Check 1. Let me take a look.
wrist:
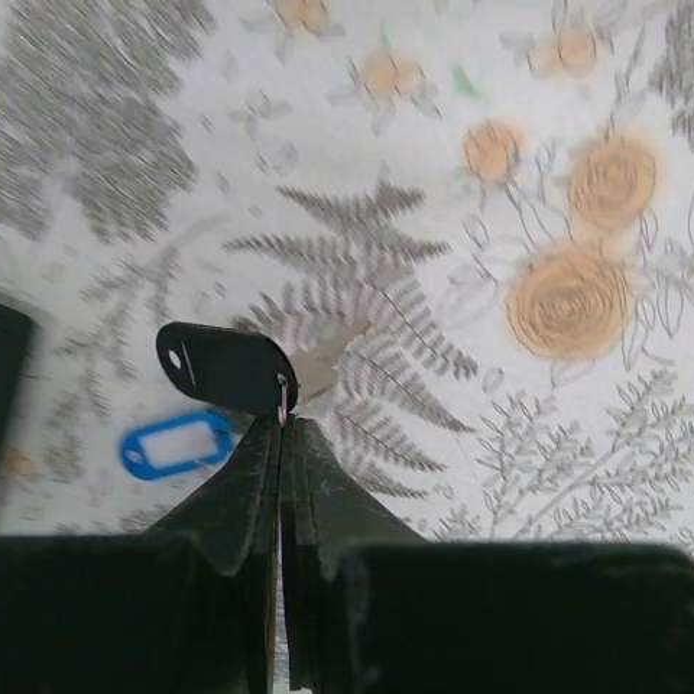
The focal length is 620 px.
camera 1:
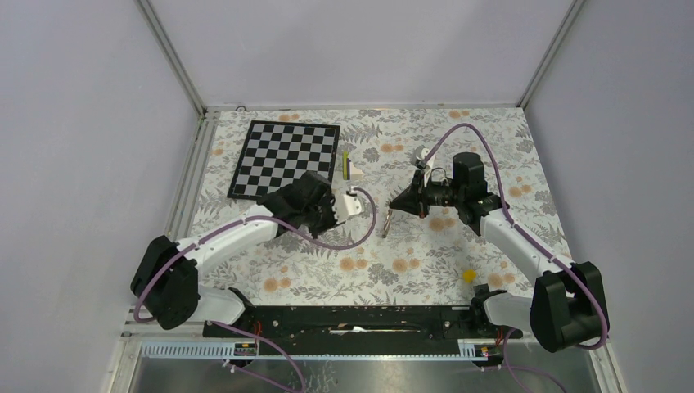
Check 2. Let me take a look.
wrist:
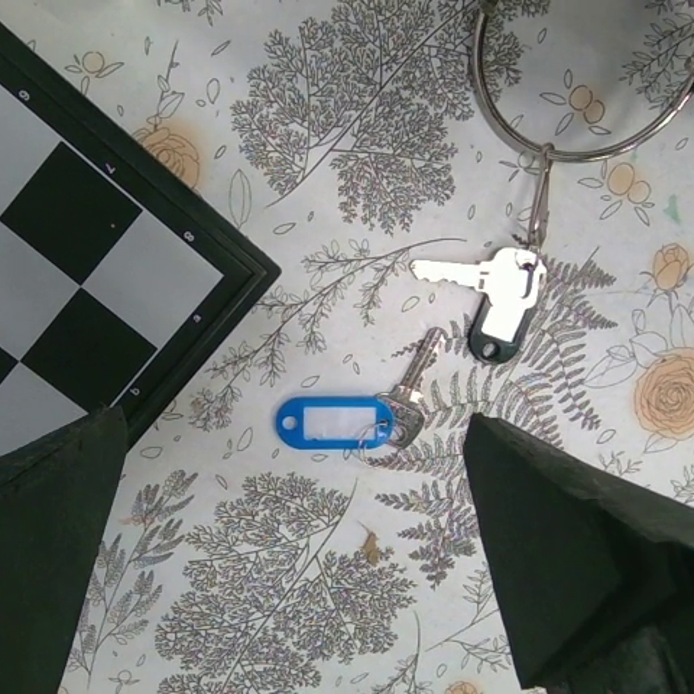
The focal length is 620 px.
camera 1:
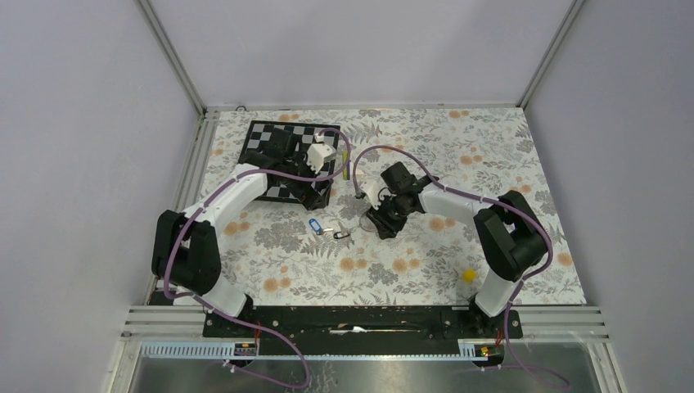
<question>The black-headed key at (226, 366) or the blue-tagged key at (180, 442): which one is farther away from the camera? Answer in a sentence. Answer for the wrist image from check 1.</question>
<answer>Looking at the black-headed key at (226, 366) and the blue-tagged key at (180, 442), the one further back is the blue-tagged key.</answer>
